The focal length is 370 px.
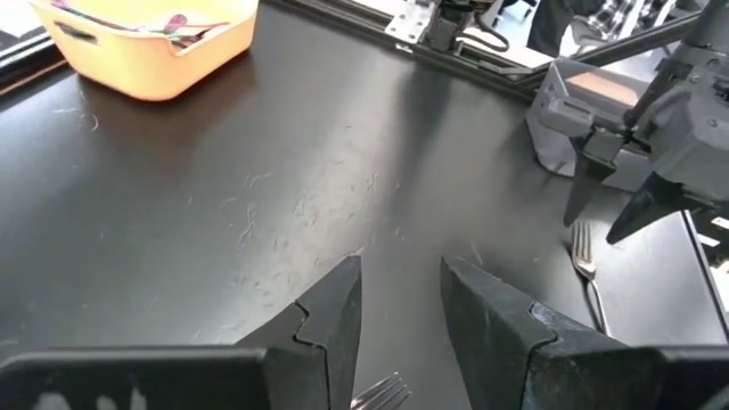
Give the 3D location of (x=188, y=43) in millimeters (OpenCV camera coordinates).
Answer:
(-177, -163, 362)

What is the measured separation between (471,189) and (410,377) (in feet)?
0.699

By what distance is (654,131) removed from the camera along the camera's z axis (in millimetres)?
266

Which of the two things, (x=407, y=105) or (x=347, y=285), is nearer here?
(x=347, y=285)

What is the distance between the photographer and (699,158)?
22.3 centimetres

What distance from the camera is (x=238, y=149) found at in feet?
1.193

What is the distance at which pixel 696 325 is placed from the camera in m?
0.353

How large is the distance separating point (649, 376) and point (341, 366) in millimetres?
49

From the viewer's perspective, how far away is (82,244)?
0.272 meters

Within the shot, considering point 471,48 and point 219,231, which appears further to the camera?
point 471,48

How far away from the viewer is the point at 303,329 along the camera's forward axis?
0.207 ft

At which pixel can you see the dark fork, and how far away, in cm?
(379, 394), 25.2 cm

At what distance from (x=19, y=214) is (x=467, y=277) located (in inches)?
13.50

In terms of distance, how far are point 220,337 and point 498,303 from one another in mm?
231

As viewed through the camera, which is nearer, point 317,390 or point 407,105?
point 317,390

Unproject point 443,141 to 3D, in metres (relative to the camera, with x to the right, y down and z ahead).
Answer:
(0.090, -0.080, 0.442)

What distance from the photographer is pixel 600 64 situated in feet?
1.584

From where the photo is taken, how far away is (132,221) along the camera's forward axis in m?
0.292
